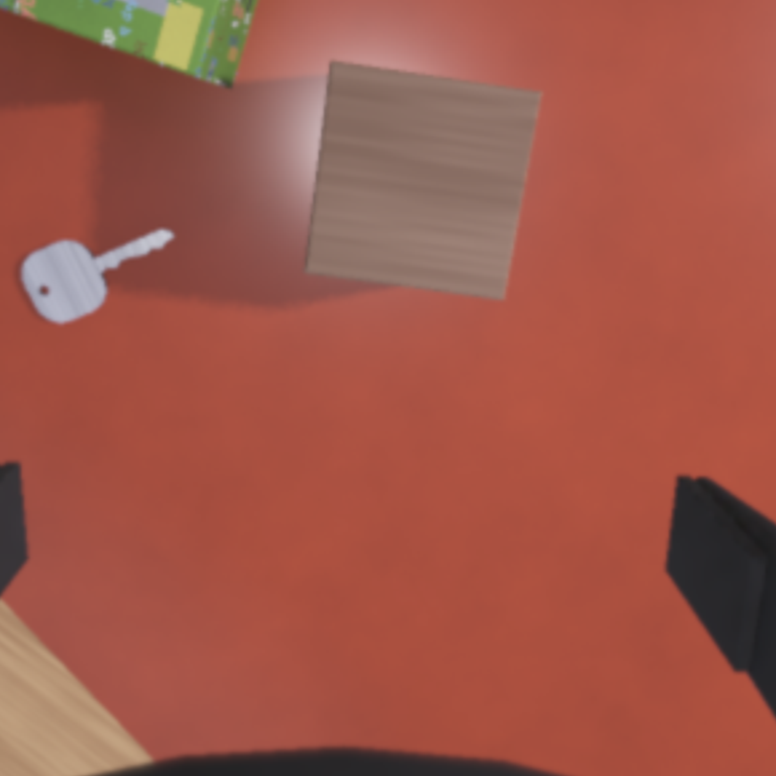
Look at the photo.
[request] 0.1 metres forward along the gripper axis — would that still leave it short of the point at (20, 375)? Reply YES or NO.
[reply] YES
[request] Along the approach vector, what's the offset from the TCP to the point at (667, 319)? Give it in meters. Number only.
[reply] 0.206
[request] What's the along-axis gap between the gripper tips and the cube at (418, 180)? Give it in meters. Number only.
[reply] 0.145
